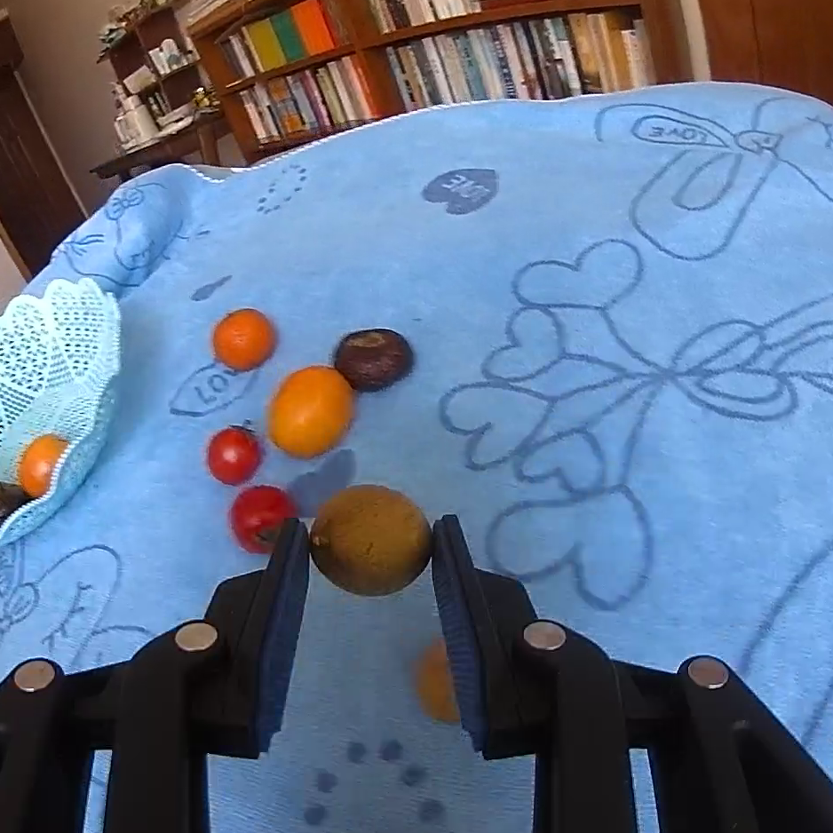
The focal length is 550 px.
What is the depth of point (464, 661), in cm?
8.0
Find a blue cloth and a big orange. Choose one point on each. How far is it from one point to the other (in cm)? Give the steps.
Blue cloth: pixel (717, 394), depth ≈ 19.7 cm
Big orange: pixel (313, 406), depth ≈ 24.2 cm
Gap in the image plane ≈ 17.2 cm
Depth gap = 24.2 - 19.7 = 4.5 cm
Total distance = √(gap in the image plane² + depth gap²) = √(17.2² + 4.5²) = 17.8 cm
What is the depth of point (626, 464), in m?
0.192
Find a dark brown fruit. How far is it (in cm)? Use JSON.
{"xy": [372, 358], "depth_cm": 26.4}
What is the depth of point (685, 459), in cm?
18.3
